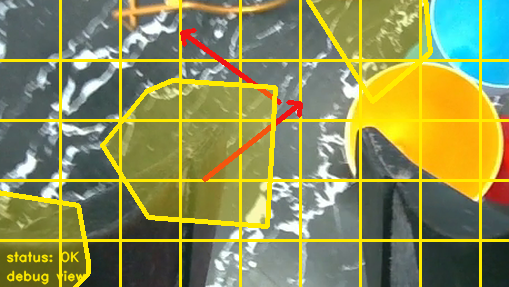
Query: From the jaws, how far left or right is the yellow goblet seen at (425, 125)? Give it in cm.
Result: right by 8.4 cm
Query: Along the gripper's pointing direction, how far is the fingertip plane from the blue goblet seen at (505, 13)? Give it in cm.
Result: about 15.9 cm
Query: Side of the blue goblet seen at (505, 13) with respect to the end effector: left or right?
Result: right
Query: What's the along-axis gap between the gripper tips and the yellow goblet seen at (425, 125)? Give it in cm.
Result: about 10.1 cm
